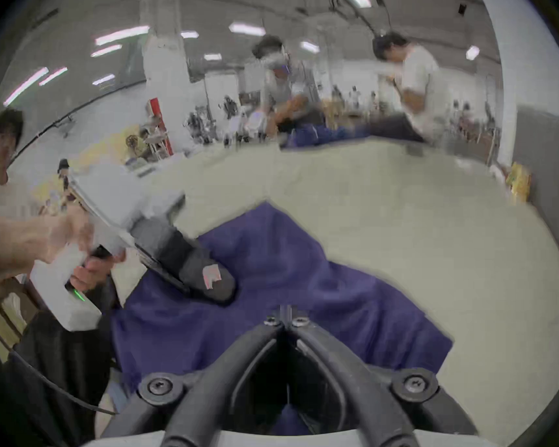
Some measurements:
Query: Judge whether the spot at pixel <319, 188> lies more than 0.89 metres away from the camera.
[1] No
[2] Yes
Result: [1]
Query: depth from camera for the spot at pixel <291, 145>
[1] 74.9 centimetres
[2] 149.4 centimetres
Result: [1]
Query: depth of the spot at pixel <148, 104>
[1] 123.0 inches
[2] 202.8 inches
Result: [1]
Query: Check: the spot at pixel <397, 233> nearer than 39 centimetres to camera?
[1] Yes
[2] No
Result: [1]
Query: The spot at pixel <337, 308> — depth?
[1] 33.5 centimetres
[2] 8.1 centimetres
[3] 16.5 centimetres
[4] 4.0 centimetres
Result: [3]
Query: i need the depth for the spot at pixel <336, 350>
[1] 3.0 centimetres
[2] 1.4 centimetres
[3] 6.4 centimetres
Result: [3]
